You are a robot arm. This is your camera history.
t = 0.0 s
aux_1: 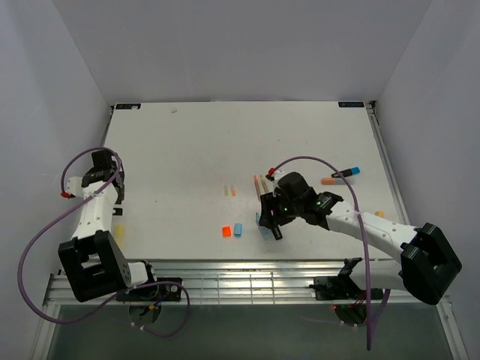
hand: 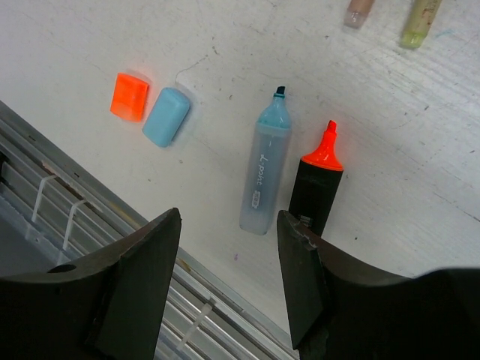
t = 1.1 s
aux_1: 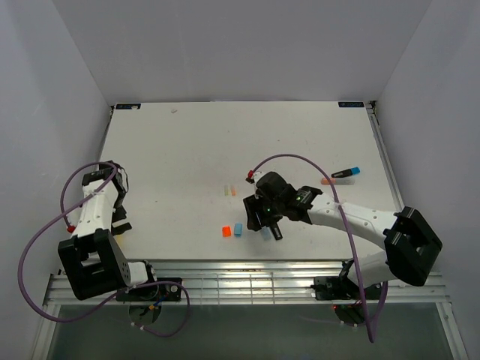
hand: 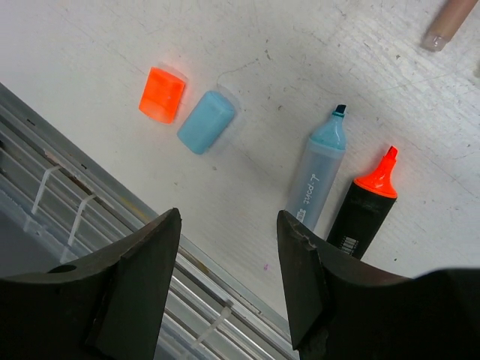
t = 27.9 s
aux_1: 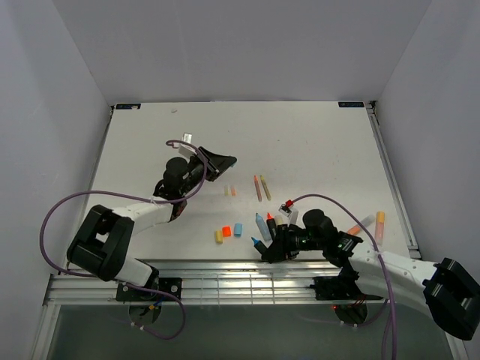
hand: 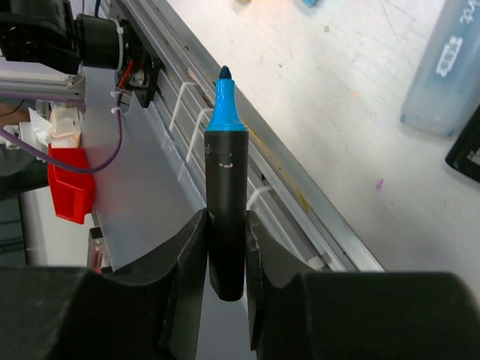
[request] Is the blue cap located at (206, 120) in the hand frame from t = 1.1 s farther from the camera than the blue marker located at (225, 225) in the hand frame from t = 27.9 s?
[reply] Yes.
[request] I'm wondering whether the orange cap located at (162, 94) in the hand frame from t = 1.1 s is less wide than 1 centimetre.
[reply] No.
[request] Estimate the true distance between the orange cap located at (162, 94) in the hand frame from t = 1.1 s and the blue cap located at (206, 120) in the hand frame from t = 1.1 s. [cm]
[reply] About 3.9 centimetres.
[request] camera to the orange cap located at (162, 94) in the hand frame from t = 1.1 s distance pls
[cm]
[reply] About 20.2 centimetres.
